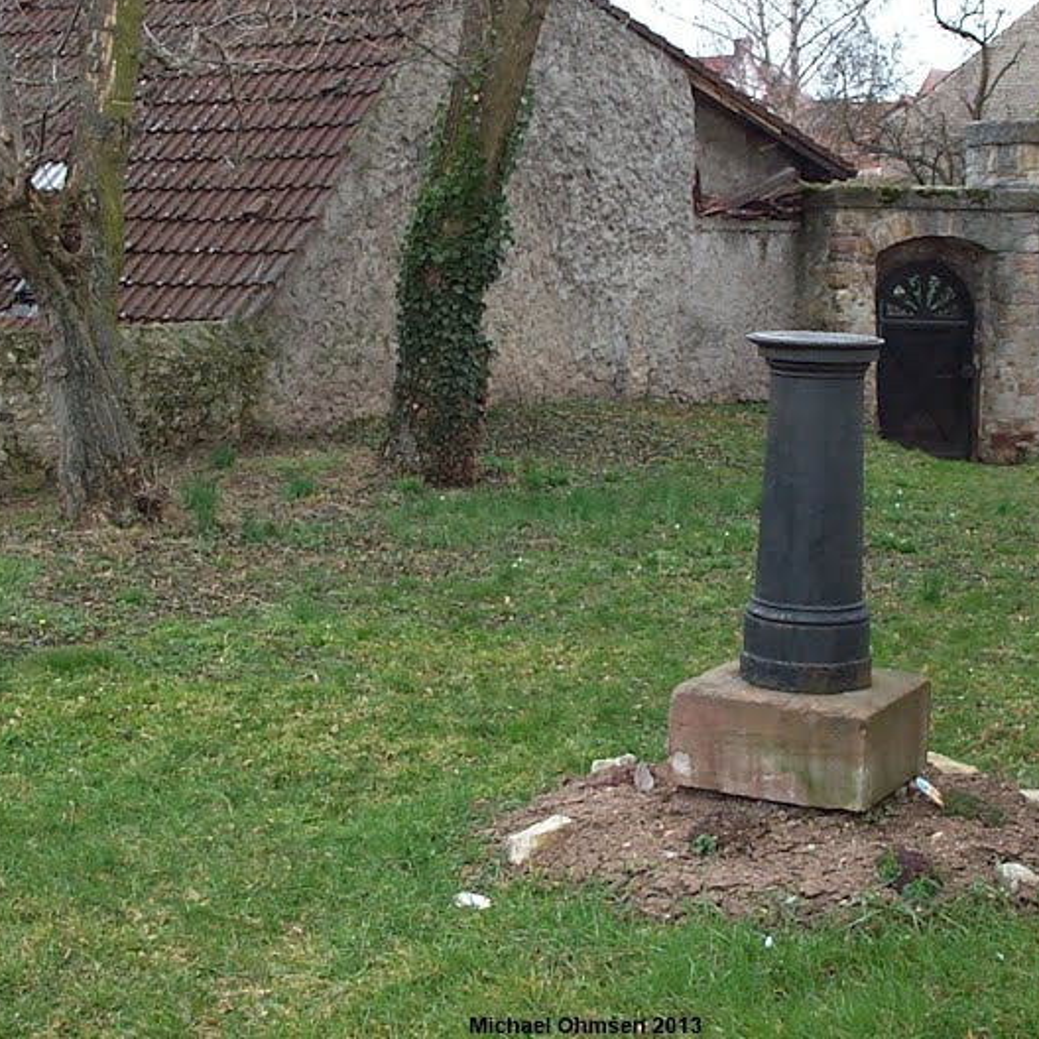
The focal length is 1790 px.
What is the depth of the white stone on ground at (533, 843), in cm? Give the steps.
Edge pixels: (504, 855), (572, 821)
Physical span ≈ 22.0 cm
Apparent span = √((572 - 504)² + (855 - 821)²) = 76 px
Distance from the camera = focal length · physical span / apparent span = 1790 · 22.0 / 76 = 518.2 cm
